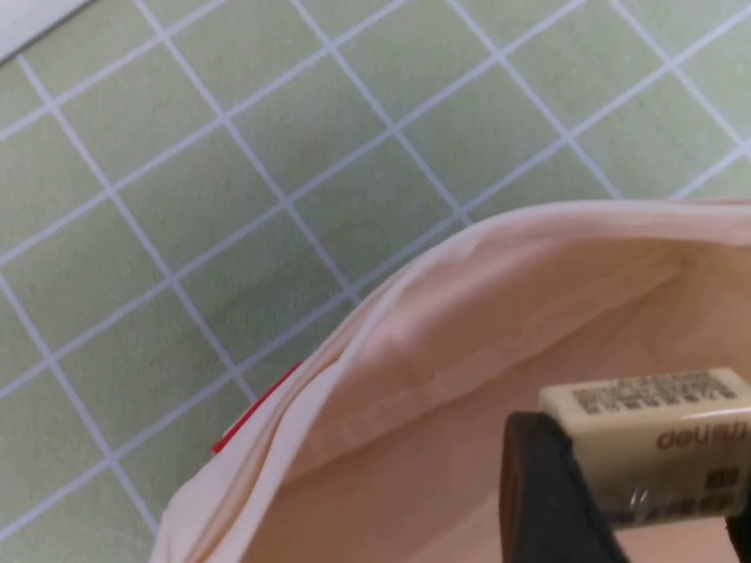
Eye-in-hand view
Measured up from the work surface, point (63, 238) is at 0.0 cm.
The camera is 24.7 cm above the work surface.
